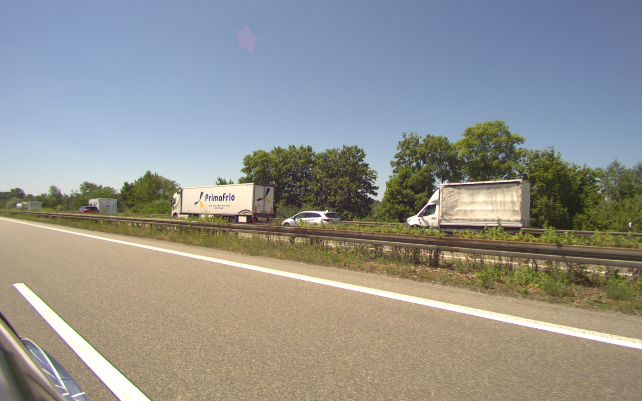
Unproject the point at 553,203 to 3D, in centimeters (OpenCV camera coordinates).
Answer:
(1180, 18, 1658)

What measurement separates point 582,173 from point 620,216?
276 inches

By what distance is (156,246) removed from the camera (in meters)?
12.1

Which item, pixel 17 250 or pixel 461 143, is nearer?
pixel 17 250

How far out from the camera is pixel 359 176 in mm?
44008

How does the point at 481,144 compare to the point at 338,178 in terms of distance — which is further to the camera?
the point at 338,178

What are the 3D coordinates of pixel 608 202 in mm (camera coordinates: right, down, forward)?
(19428, 190, 22184)

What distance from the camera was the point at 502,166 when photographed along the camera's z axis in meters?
28.0

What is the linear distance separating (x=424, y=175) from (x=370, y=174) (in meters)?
10.9

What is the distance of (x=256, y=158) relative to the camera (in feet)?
155

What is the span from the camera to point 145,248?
38.4 ft

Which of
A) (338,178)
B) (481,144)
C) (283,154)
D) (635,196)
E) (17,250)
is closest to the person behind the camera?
(17,250)

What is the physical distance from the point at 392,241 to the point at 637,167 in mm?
30323

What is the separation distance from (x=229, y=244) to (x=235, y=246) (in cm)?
48

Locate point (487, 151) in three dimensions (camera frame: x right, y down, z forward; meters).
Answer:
(15.10, -4.11, 29.44)

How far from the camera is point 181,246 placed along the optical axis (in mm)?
12271

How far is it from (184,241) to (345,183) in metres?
26.1

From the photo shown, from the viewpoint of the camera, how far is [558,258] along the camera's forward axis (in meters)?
5.98

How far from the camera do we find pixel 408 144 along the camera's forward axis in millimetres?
35709

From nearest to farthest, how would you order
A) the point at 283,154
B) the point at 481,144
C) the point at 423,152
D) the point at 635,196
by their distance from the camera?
the point at 635,196, the point at 481,144, the point at 423,152, the point at 283,154

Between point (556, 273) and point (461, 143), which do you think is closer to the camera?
point (556, 273)

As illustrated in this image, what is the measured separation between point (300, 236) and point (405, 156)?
2690 centimetres

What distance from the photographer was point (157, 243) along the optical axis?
13.3 m
